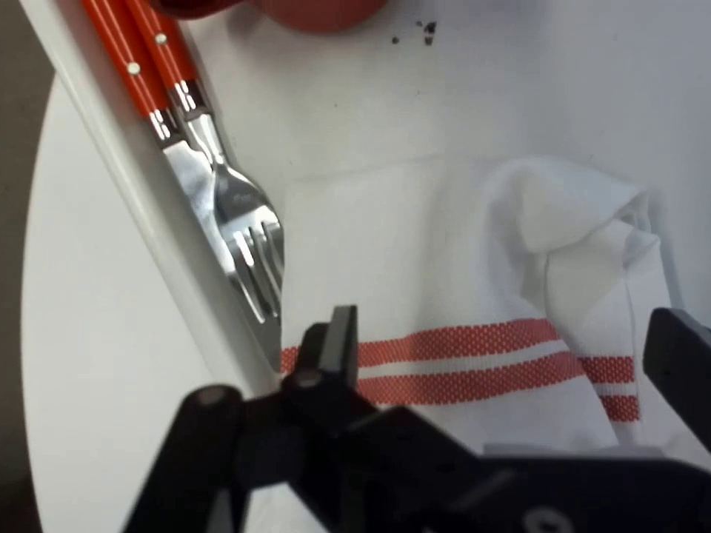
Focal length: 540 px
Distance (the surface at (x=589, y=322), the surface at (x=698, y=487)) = 14 centimetres
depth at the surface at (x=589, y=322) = 22 centimetres
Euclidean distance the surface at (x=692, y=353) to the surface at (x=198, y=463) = 12 centimetres
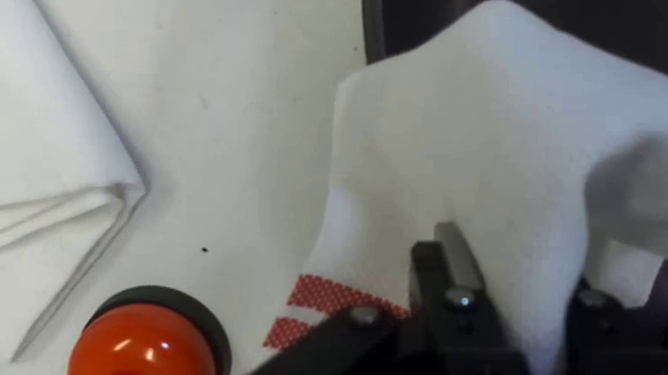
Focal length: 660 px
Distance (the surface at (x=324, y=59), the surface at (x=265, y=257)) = 9 centimetres
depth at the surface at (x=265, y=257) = 30 centimetres
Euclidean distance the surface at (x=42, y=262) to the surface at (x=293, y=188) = 12 centimetres
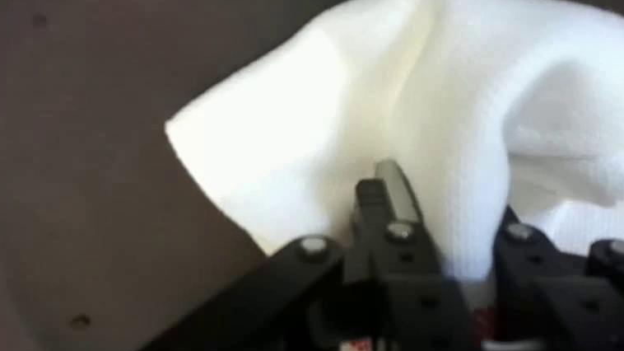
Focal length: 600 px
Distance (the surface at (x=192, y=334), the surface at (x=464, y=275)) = 6 centimetres
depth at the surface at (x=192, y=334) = 10 centimetres
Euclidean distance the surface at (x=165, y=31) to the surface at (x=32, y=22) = 3 centimetres
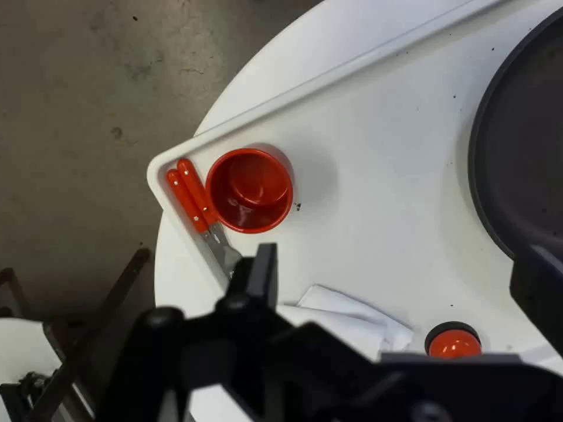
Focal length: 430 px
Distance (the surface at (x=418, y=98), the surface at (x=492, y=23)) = 10 centimetres
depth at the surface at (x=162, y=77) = 120 centimetres
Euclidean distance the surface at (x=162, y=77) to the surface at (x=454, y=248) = 96 centimetres
